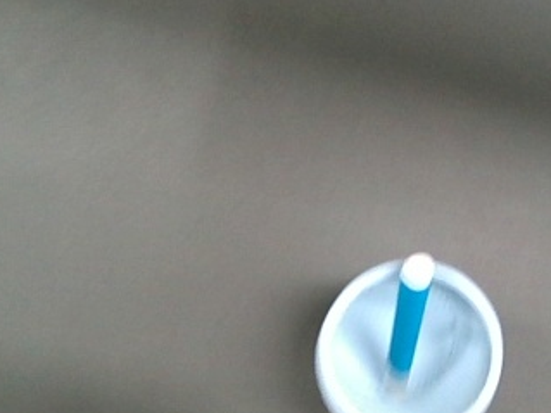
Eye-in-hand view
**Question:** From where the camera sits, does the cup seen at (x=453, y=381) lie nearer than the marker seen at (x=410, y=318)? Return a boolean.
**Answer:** False

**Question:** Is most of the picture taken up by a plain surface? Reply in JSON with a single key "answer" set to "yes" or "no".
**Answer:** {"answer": "yes"}

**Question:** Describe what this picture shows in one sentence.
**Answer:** A blue marker-like stick with a white end sits in a round white cup on a plain grey-brown surface.

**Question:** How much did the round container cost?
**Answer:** The photo doesn't show its price, so I can't tell.

